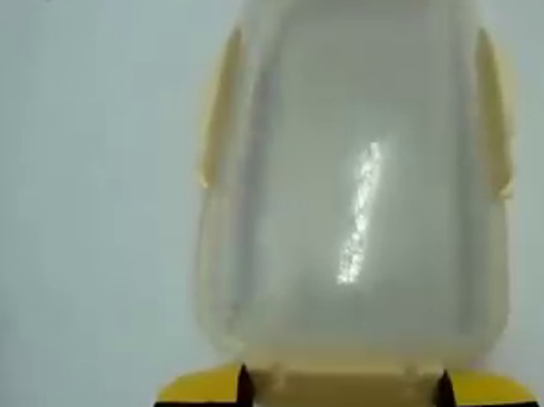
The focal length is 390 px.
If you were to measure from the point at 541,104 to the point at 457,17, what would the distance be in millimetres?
64

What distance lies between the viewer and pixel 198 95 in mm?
215

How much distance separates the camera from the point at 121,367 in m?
0.184

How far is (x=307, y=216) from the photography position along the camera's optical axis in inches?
5.81

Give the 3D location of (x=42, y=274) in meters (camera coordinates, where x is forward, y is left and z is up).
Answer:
(0.215, 0.149, -0.045)

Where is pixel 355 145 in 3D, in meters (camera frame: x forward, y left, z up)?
(0.151, -0.033, 0.023)

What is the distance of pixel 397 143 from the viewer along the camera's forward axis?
0.480ft

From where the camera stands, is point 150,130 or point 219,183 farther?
point 150,130

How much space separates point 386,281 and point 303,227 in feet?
0.121

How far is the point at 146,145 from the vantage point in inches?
8.46

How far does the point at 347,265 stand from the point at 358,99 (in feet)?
0.228

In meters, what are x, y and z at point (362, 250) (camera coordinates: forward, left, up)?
(0.138, -0.033, -0.017)

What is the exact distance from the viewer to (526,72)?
0.544 ft

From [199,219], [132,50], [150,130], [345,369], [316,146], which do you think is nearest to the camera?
[345,369]

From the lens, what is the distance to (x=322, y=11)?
174 millimetres

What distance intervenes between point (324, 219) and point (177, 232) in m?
0.084

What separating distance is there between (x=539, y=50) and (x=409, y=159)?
11.9 centimetres

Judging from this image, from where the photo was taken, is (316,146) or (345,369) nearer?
(345,369)

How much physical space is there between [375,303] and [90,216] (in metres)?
0.169

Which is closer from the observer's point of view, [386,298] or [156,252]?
[386,298]

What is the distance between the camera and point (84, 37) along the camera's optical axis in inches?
10.50

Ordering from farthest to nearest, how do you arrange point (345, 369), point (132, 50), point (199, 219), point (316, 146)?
1. point (132, 50)
2. point (199, 219)
3. point (316, 146)
4. point (345, 369)

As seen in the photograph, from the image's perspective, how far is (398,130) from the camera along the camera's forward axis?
0.148m
